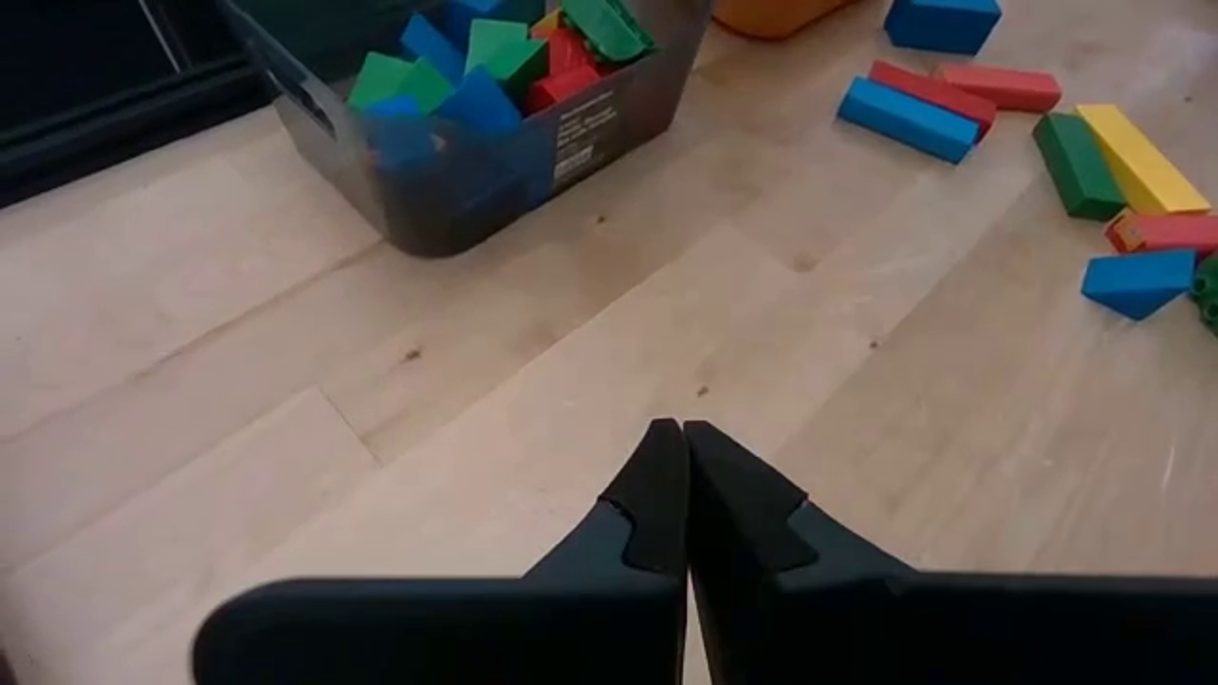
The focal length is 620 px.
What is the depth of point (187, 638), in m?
0.19
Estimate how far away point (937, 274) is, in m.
0.30
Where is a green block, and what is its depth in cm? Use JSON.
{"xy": [1085, 181], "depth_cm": 33.2}
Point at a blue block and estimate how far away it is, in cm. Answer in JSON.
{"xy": [933, 130], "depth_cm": 34.5}
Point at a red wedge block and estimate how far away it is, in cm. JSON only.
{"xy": [933, 92], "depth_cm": 36.4}
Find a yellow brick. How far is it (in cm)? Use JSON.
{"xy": [1161, 193], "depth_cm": 33.0}
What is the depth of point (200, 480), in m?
0.21
